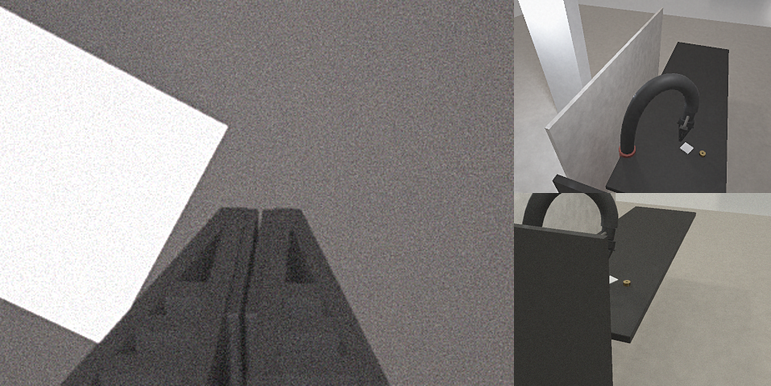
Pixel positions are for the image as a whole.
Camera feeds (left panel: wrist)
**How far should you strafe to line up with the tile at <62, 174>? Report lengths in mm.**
Something like 45 mm to the left.

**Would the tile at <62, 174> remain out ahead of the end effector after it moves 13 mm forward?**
yep

